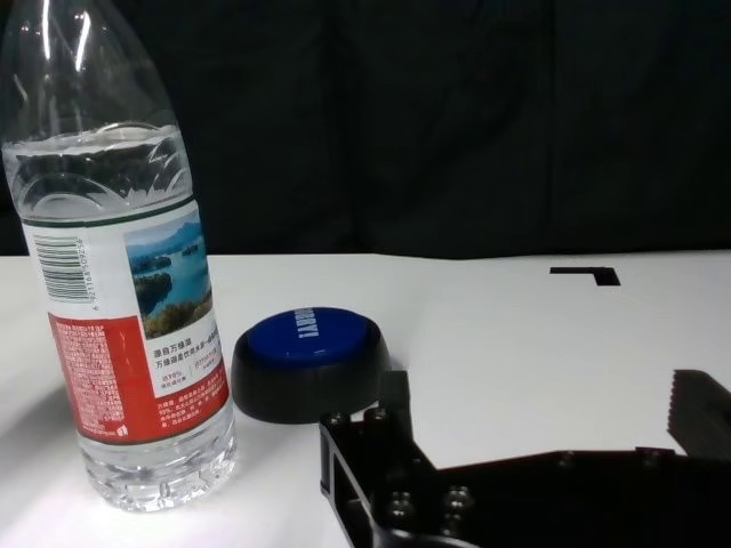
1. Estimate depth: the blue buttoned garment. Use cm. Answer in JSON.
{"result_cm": null}
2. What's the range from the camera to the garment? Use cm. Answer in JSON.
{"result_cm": null}
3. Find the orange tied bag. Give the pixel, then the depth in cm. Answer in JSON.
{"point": null, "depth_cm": null}
4. Looking at this photo, what's the depth of the button? Use cm. Answer in JSON.
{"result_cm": 34.1}
5. When you look at this photo, can you tell me which of the two, the spot at pixel 343,359 or the spot at pixel 260,260, is positioned farther away from the camera that took it? Answer in JSON.
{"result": "spot at pixel 260,260"}
